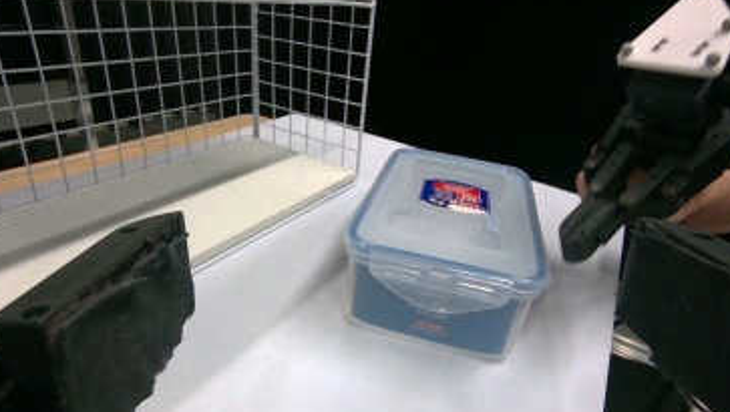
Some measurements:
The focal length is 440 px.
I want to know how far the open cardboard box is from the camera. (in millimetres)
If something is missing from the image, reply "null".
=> null
Give the pixel coordinates of the box. If something is missing from the image, reply "null".
=> column 447, row 252
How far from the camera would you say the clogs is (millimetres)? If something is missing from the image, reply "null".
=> null
Between point column 610, row 175 and point column 270, row 380, what's the distance (millimetres)?
=> 244
